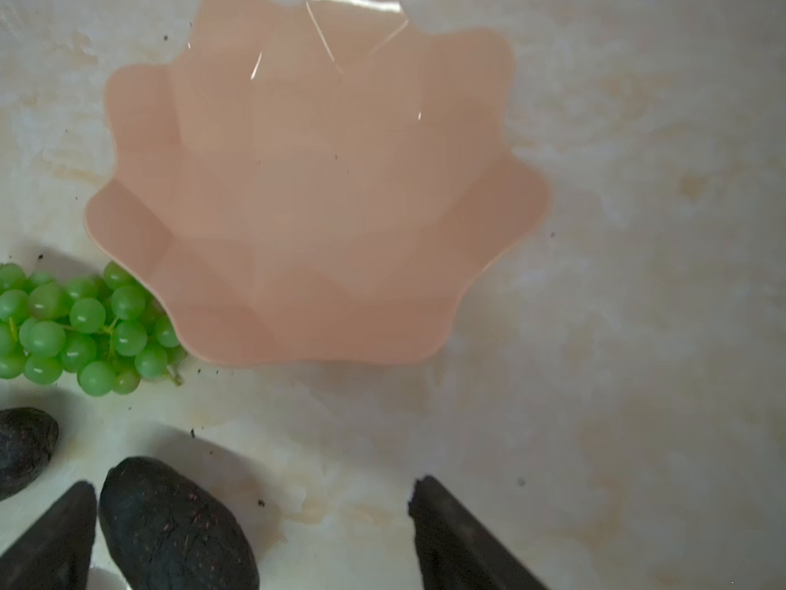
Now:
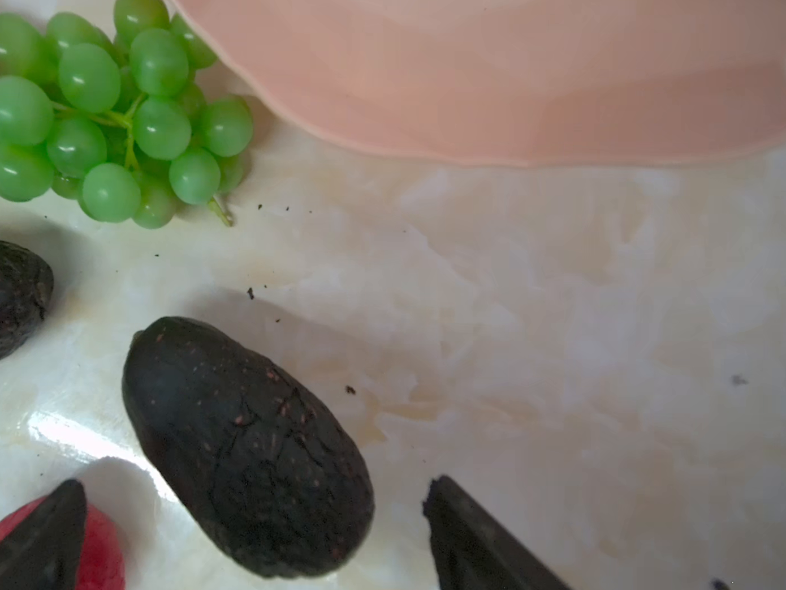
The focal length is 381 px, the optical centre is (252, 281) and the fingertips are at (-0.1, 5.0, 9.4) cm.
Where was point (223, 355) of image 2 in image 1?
[162, 483]
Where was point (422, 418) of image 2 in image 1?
[311, 522]
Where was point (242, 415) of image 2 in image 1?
[168, 524]
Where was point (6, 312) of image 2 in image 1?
[27, 459]
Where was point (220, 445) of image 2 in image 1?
[153, 547]
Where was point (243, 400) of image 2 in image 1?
[170, 514]
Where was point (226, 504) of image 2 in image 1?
[155, 589]
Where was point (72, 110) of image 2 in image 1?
[76, 331]
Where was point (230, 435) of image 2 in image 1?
[159, 539]
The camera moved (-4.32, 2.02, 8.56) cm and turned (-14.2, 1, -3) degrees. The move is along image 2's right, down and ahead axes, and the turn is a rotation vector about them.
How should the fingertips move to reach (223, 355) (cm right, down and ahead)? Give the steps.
Match in image 1: (162, 483)
Lens distortion: small
Without the rotation = (162, 483) rotated by (14.2, -1, 3) degrees = (156, 370)
Parallax in x = 156 - 223 = -67 px
Pixels from centre = 156 - 252 = -96 px
Depth = (focal length * move right - pixels from centre * move ahead) / parallax = (381 * (-4.32) - (-96) * 8.56) / (-67) = (-1645.92 - (-821.76)) / (-67) = -824.16 / (-67) = 12.3 cm
Right of the camera ~ -1.0 cm
Down from the camera ~ 2.2 cm
From the fingertips = (right, down, depth) - fingertips = (-1.0, 2.2, 12.3) - (-0.1, 5.0, 9.4) = (-0.9, -2.8, 2.9) cm
Would closing now pinch that exact spot? no
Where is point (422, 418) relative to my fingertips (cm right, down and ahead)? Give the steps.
Match in image 1: (311, 522)
Lens distortion: small
Without the rotation = (311, 522) rotated by (14.2, -1, 3) degrees = (289, 407)
Parallax in x = 289 - 422 = -133 px
Pixels from centre = 289 - 252 = 37 px
Depth = (focal length * move right - pixels from centre * move ahead) / parallax = (381 * (-4.32) - 37 * 8.56) / (-133) = (-1645.92 - 316.72) / (-133) = -1962.64 / (-133) = 14.8 cm
Right of the camera ~ 6.6 cm
Down from the camera ~ 5.0 cm
From the fingertips = (right, down, depth) - fingertips = (6.6, 5.0, 14.8) - (-0.1, 5.0, 9.4) = (6.7, 0.0, 5.4) cm
Would closing now pinch that exact spot? no
